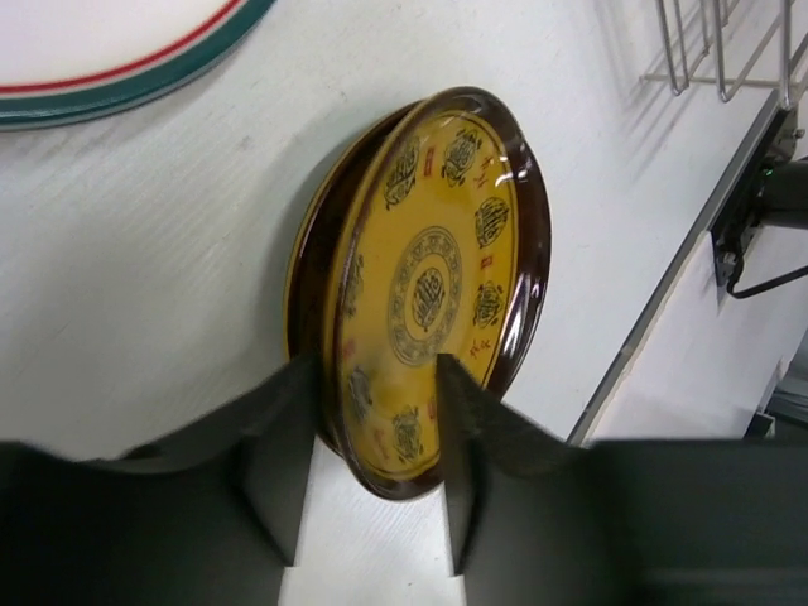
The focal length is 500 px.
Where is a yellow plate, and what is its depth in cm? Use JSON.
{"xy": [442, 265], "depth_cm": 20.2}
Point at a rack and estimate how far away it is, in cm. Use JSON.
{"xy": [686, 68], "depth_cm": 32.0}
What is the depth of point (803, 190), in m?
0.445
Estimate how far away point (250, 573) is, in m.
0.082
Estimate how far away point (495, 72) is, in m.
0.220
